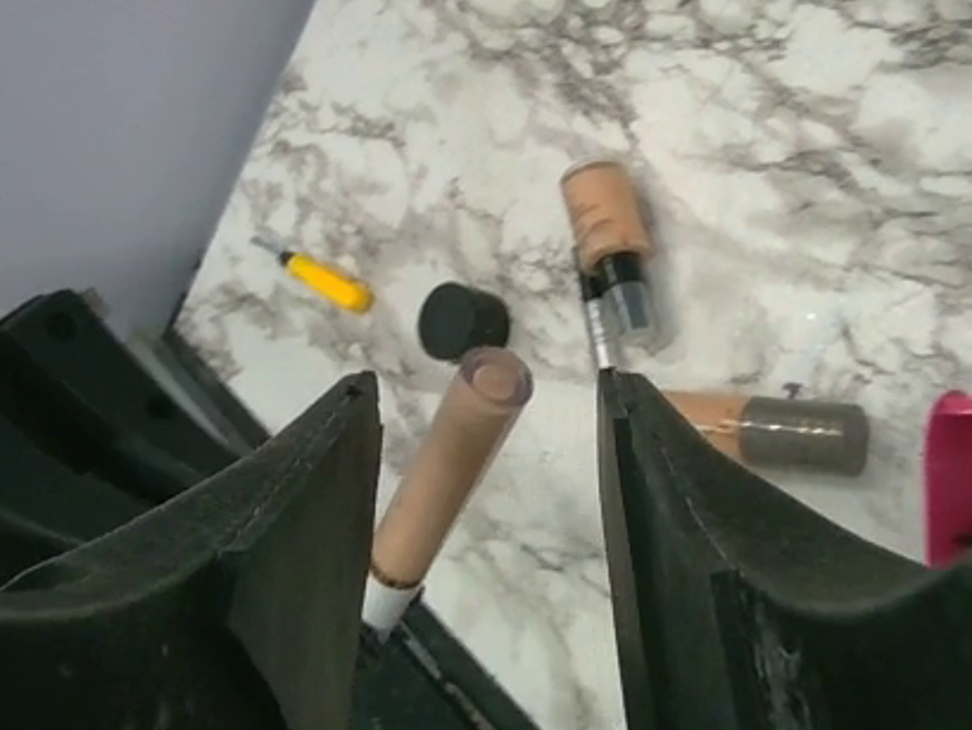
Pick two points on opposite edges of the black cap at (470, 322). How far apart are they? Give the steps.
Physical size ≈ 5.2 cm
Edges: (419, 322), (509, 322)
Apparent size = 509 − 419 = 90 px
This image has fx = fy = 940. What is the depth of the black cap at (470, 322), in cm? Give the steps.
Depth = focal length × physical size / apparent size = 940 × 5.2 / 90 = 54.3 cm
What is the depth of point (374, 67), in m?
0.68
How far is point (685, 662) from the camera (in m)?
0.09
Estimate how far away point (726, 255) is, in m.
0.45
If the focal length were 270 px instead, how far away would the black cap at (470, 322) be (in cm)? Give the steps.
Depth = focal length × physical size / apparent size = 270 × 5.2 / 90 = 15.6 cm
